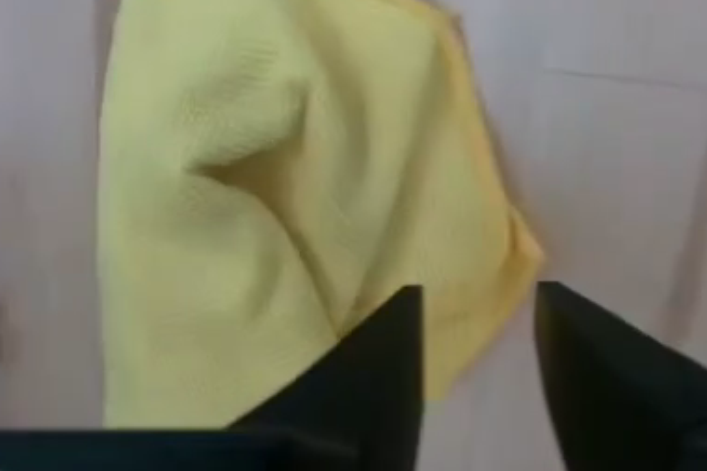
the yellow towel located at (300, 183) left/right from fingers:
left 4.0 centimeters
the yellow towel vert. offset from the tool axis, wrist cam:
up 0.9 centimeters
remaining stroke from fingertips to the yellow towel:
4.8 centimeters
